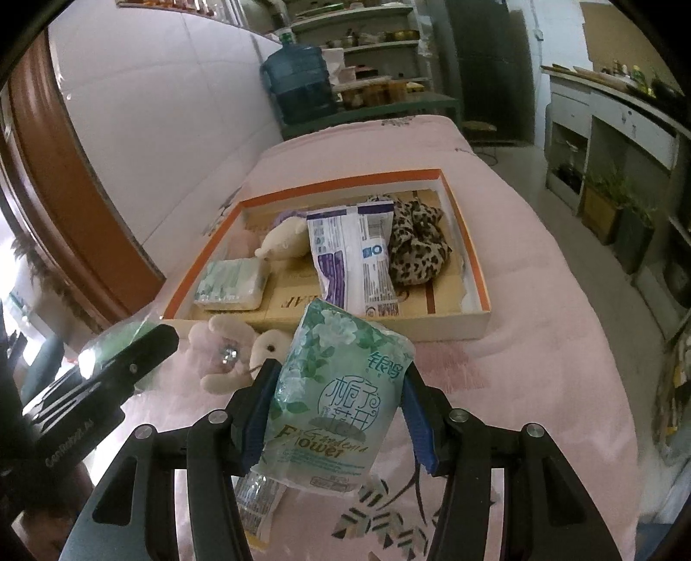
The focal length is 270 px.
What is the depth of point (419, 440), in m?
0.077
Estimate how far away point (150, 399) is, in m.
0.204
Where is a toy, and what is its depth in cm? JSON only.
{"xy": [289, 240], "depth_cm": 23.4}
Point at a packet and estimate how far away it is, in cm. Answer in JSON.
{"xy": [337, 398], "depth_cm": 9.3}
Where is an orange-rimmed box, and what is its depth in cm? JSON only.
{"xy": [449, 302], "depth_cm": 20.0}
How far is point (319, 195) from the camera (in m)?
0.349
